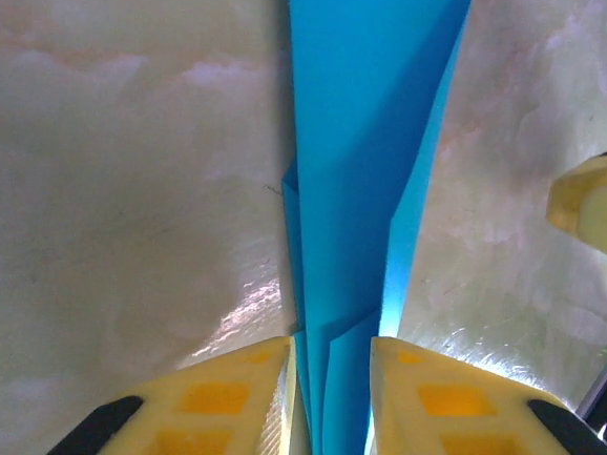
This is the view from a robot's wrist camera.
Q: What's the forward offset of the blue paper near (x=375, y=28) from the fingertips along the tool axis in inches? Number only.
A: 2.5
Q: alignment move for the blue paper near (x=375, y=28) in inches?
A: right: 0.5 / up: 2.3
